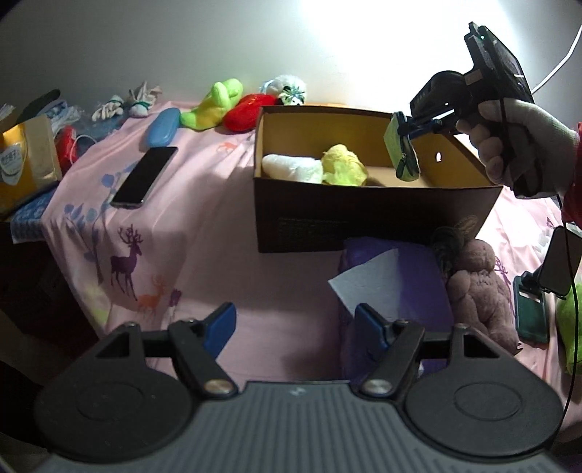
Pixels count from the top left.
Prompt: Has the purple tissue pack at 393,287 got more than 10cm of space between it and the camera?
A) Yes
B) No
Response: A)

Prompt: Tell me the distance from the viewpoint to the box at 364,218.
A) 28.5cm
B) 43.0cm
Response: A)

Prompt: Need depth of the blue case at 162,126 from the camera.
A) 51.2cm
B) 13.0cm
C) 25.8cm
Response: A)

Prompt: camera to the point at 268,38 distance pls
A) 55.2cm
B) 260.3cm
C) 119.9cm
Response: A)

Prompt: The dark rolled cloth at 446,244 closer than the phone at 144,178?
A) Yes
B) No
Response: A)

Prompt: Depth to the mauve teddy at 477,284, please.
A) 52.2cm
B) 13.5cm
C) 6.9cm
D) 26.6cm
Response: D)

